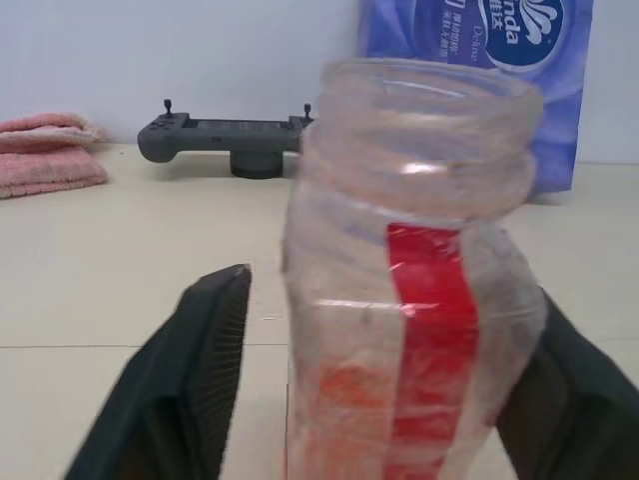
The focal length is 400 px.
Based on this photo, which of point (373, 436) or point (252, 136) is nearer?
point (373, 436)

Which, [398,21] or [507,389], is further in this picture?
[398,21]

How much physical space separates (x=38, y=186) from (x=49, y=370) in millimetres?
264

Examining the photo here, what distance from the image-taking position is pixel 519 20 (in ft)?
1.38

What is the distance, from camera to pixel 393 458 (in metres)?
0.07

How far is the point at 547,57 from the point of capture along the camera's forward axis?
42.3 cm

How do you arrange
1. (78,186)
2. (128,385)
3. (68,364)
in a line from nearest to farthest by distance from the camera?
(128,385)
(68,364)
(78,186)

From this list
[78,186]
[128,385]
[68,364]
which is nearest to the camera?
[128,385]

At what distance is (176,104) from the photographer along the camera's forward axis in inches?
20.39

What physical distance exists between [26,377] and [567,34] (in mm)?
557

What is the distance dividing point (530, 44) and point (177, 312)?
1.597 feet

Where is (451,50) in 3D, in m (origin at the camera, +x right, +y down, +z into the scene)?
(0.137, -0.204, 0.415)

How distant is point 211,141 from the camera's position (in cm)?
42.7

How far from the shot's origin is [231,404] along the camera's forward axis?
8.2 centimetres

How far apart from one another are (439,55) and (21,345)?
431 mm

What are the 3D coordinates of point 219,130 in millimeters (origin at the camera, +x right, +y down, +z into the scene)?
(-112, -125, 433)

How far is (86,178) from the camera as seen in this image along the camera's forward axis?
1.348 ft

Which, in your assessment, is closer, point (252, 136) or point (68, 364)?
point (68, 364)

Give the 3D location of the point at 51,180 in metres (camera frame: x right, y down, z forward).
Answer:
(-0.272, -0.064, 0.394)

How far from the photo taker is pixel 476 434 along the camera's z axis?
7.4 cm

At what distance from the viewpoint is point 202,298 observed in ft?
0.25

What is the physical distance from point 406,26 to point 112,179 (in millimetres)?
356

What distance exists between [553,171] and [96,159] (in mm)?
523
